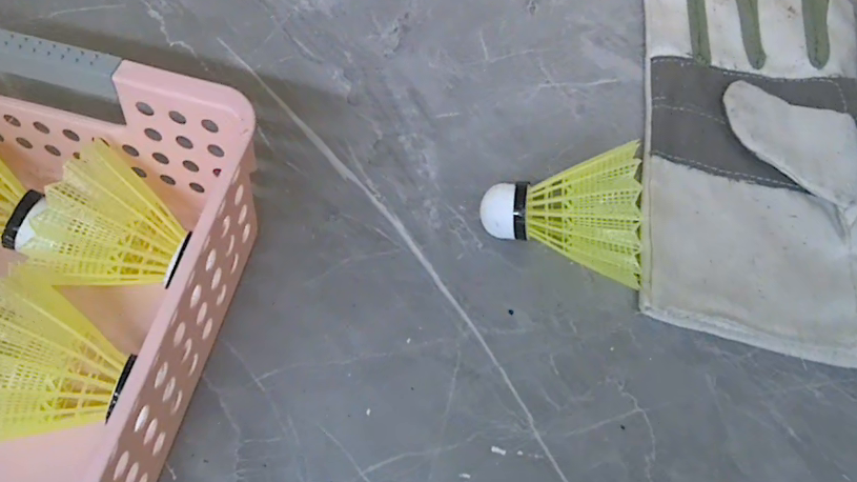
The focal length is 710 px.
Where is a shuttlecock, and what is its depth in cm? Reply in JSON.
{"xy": [579, 209], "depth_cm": 33.4}
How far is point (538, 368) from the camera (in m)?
0.331
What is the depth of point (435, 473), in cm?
30.1
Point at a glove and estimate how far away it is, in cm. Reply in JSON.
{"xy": [769, 272], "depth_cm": 36.3}
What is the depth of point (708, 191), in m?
0.395
